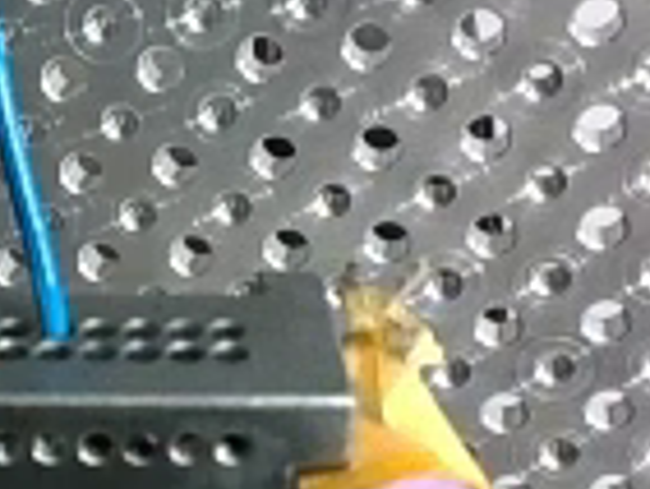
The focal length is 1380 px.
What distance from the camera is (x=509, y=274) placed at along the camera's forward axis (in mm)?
283

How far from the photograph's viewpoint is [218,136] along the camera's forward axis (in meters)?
0.28

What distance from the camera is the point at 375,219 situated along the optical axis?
280 mm

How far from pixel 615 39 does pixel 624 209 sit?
0.03 m

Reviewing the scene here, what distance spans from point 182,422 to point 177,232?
0.563 feet

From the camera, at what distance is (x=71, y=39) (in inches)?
10.60

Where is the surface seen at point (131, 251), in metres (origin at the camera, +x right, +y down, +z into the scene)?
(-0.040, 0.001, 0.288)

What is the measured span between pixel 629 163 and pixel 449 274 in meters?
0.04

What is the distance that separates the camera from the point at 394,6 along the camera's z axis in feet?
0.86

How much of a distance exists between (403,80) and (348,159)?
0.062 ft

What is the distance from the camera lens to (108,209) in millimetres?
284

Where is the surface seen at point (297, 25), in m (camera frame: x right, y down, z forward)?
(-0.005, -0.041, 0.265)

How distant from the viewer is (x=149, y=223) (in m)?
0.29

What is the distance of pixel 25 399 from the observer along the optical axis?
4.46 inches

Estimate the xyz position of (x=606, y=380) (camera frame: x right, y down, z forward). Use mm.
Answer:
(56, 28, 291)

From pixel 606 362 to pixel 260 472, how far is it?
18.1 centimetres

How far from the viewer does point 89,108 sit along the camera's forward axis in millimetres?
275
